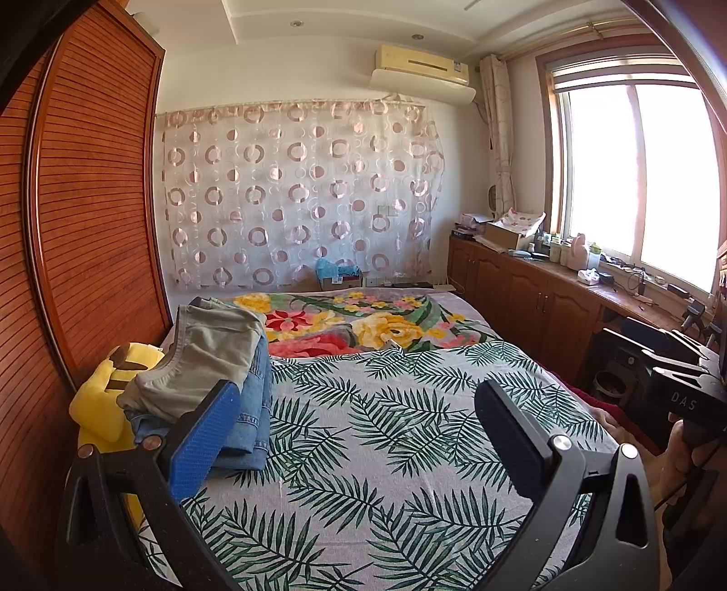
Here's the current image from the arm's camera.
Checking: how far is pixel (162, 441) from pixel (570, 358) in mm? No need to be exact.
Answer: Approximately 1639 mm.
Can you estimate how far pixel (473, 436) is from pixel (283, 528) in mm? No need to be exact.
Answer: I'd say 269 mm.
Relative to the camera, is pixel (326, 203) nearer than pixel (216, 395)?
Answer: No
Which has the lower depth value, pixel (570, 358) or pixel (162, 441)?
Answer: Pixel (162, 441) sits closer.
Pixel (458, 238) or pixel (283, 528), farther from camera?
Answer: Pixel (458, 238) is the farther one.
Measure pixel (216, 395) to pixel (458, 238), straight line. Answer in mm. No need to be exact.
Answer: 2296 mm
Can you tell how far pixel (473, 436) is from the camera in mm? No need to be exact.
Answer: 335 mm from the camera.
